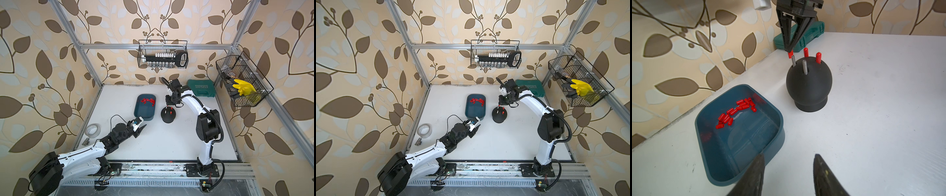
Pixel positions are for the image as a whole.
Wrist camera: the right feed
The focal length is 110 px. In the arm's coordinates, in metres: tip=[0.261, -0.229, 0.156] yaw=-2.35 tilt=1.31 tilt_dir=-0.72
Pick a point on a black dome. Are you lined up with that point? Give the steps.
Black dome: pixel (808, 88)
Where the gripper would land if lowered straight down: (807, 193)
Gap right in the image ~ 0.034 m
Gap up in the image ~ 0.153 m
Image right, in the arm's axes = (cos(yaw), sin(yaw)) = (cos(-2.35), sin(-2.35)) = (-0.703, -0.711)
Image up, in the arm's axes = (-sin(yaw), cos(yaw)) = (0.711, -0.703)
Move = gap right * image right + gap up * image up = 0.034 * (-0.703, -0.711) + 0.153 * (0.711, -0.703) = (0.085, -0.132) m
Goal = tip + move = (0.261, -0.229) + (0.085, -0.132) = (0.346, -0.361) m
Distance to move = sqrt(0.085**2 + (-0.132)**2) = 0.157 m
Lined up (within 0.02 m)? 0.157 >= 0.02, so no
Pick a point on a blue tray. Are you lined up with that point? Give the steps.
Blue tray: pixel (781, 134)
Where the gripper would land if lowered straight down: (807, 193)
Gap right in the image ~ -0.036 m
Gap up in the image ~ 0.083 m
Image right, in the arm's axes = (cos(yaw), sin(yaw)) = (cos(-2.35), sin(-2.35)) = (-0.703, -0.711)
Image up, in the arm's axes = (-sin(yaw), cos(yaw)) = (0.711, -0.703)
Move = gap right * image right + gap up * image up = -0.036 * (-0.703, -0.711) + 0.083 * (0.711, -0.703) = (0.084, -0.033) m
Goal = tip + move = (0.261, -0.229) + (0.084, -0.033) = (0.345, -0.262) m
Distance to move = sqrt(0.084**2 + (-0.033)**2) = 0.090 m
Lined up (within 0.02 m)? 0.090 >= 0.02, so no
